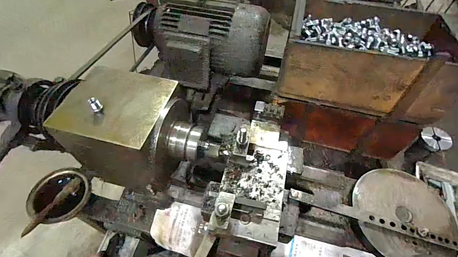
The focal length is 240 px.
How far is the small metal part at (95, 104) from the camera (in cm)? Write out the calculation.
Edges: (91, 97), (99, 112)
Physical size across the line of sight ≈ 2.8 cm
Size in the image = √((99 - 91)² + (112 - 97)²) = 17 px
Distance = focal length × physical size / size in the image = 240 × 2.8 / 17 = 39.5 cm
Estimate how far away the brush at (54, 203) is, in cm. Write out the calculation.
Edges: (21, 234), (80, 180)
Physical size across the line of sight ≈ 18.5 cm
Size in the image = √((80 - 21)² + (234 - 180)²) = 80 px
Distance = focal length × physical size / size in the image = 240 × 18.5 / 80 = 55.5 cm
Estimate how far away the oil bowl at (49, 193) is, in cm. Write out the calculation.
Edges: (28, 196), (90, 196)
Physical size across the line of sight ≈ 15.1 cm
Size in the image = 90 - 28 = 62 px
Distance = focal length × physical size / size in the image = 240 × 15.1 / 62 = 58.5 cm
